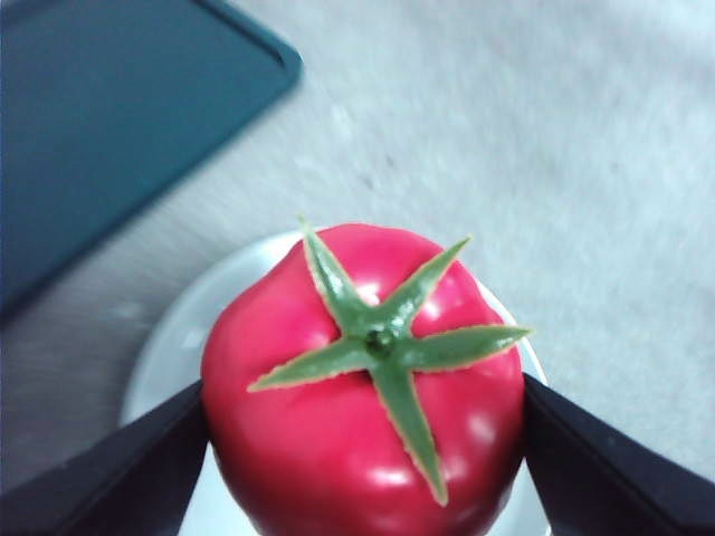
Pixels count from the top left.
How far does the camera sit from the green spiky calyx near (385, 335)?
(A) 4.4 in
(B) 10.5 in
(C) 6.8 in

(A)

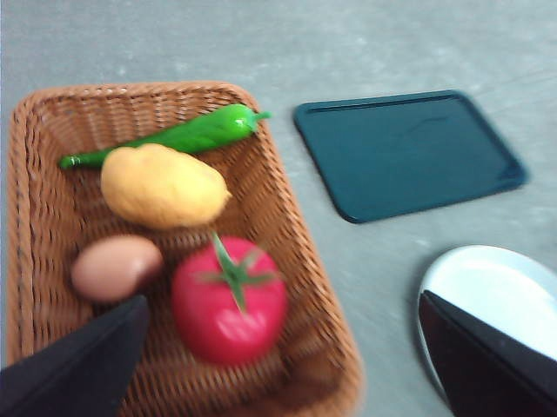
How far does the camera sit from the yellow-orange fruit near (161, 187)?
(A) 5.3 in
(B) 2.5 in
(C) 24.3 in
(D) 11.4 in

(D)

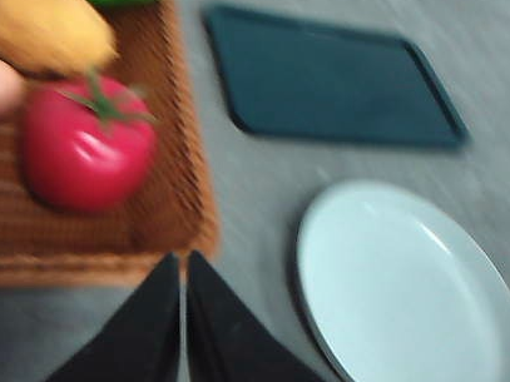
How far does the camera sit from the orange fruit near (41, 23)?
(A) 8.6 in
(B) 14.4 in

(B)

